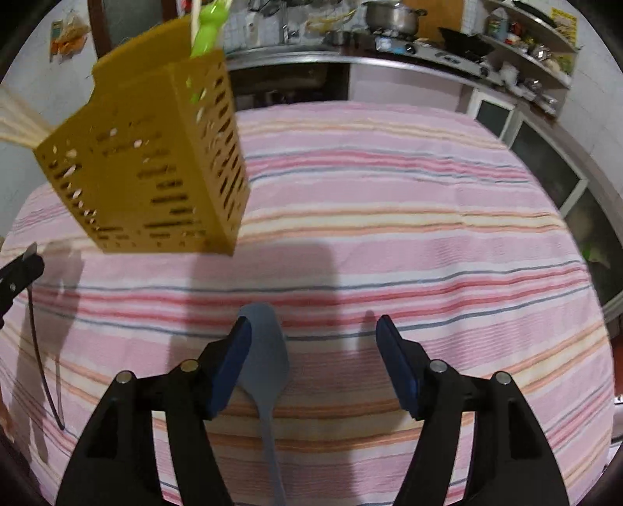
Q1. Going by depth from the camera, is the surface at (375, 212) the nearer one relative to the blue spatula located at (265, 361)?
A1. no

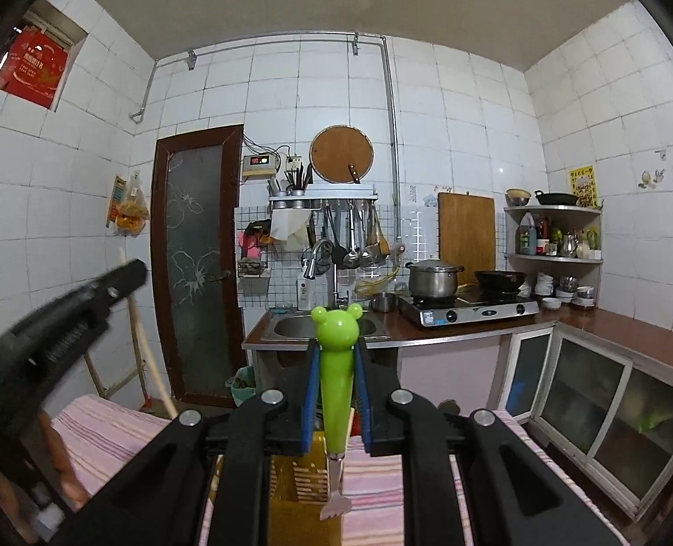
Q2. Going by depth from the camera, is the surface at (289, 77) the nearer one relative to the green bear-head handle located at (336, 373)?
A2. no

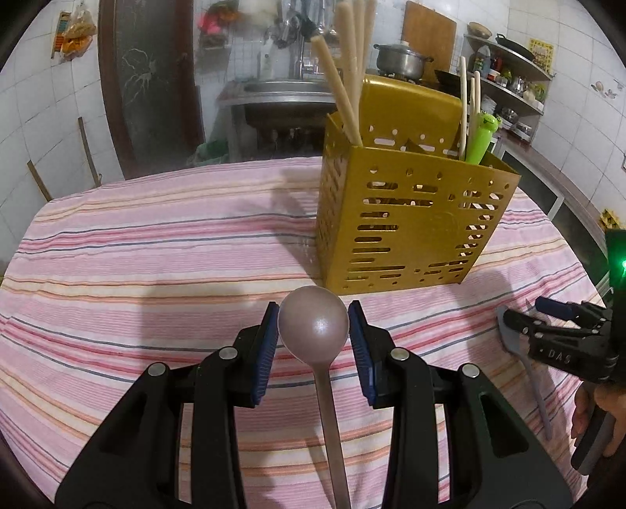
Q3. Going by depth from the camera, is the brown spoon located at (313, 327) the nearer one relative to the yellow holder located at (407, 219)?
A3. yes

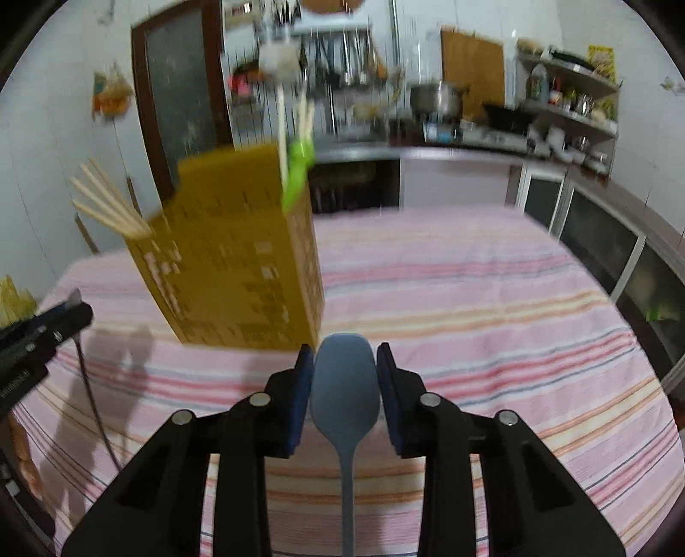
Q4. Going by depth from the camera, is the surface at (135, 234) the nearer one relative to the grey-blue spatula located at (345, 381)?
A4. no

